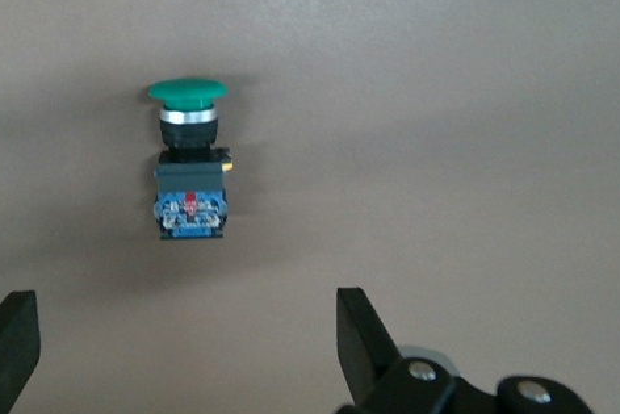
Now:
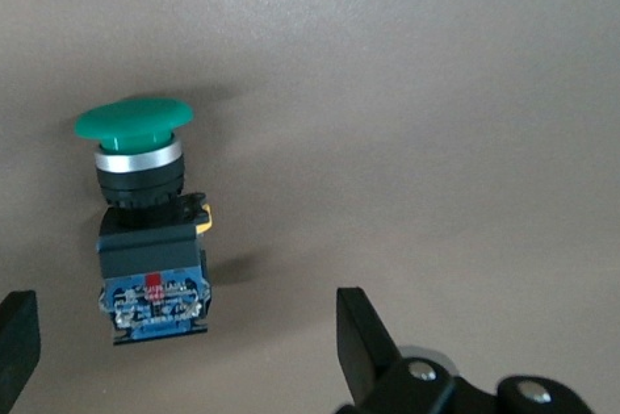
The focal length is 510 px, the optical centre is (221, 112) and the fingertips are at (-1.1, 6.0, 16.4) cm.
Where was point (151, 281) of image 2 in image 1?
[189, 198]
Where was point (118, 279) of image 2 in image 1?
[167, 194]
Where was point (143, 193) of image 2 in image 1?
[190, 139]
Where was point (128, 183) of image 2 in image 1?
[180, 131]
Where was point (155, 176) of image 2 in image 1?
[199, 128]
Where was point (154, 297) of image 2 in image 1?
[189, 209]
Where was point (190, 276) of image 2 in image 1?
[214, 198]
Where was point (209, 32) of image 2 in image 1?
[242, 38]
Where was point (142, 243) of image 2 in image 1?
[185, 172]
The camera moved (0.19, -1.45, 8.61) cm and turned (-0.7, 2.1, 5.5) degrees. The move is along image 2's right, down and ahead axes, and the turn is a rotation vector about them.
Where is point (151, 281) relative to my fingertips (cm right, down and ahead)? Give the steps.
In image 1: (189, 198)
Lens distortion: small
Without the rotation = (189, 198) rotated by (0.7, -2.1, -5.5) degrees = (178, 195)
Disparity in y = 195 - 281 = -86 px
Pixels from centre = 195 - 112 = 83 px
Depth = (focal length * move down - pixels from centre * move ahead) / disparity = (510 * (-1.45) - 83 * 8.61) / (-86) = (-739.5 - 714.63) / (-86) = -1454.13 / (-86) = 16.9 cm
Right of the camera = (x - centre x) * depth / focal length = (151 - 221) * 16.9 / 510 = -2.3 cm
Down from the camera = (y - centre y) * depth / focal length = (281 - 112) * 16.9 / 510 = 5.6 cm
Offset = (right, down, depth) - fingertips = (-2.3, 5.6, 16.9) - (-1.1, 6.0, 16.4) = (-1.2, -0.4, 0.5) cm
If I closed now, would that point be between the fingertips? maybe
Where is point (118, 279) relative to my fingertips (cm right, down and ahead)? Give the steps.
In image 1: (167, 194)
Lens distortion: small
Without the rotation = (167, 194) rotated by (0.7, -2.1, -5.5) degrees = (156, 194)
Disparity in y = 194 - 279 = -85 px
Pixels from centre = 194 - 112 = 82 px
Depth = (focal length * move down - pixels from centre * move ahead) / disparity = (510 * (-1.45) - 82 * 8.61) / (-85) = (-739.5 - 706.02) / (-85) = -1445.52 / (-85) = 17.0 cm
Right of the camera = (x - centre x) * depth / focal length = (118 - 221) * 17.0 / 510 = -3.4 cm
Down from the camera = (y - centre y) * depth / focal length = (279 - 112) * 17.0 / 510 = 5.6 cm
Offset = (right, down, depth) - fingertips = (-3.4, 5.6, 17.0) - (-1.1, 6.0, 16.4) = (-2.3, -0.4, 0.6) cm
If I closed now, would that point be between the fingertips? maybe
